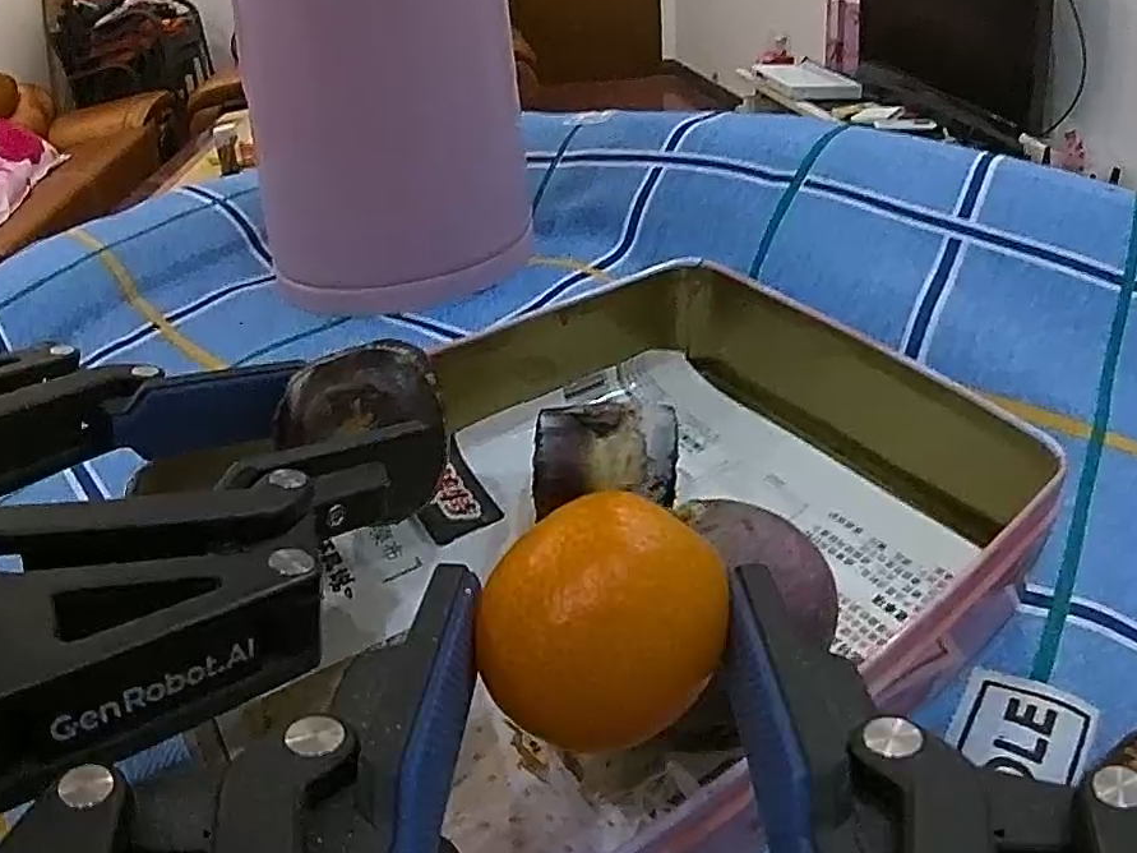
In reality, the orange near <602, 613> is 1.4 inches wide.
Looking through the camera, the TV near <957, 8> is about 61.2 inches away.
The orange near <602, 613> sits 4.0 inches from the camera.
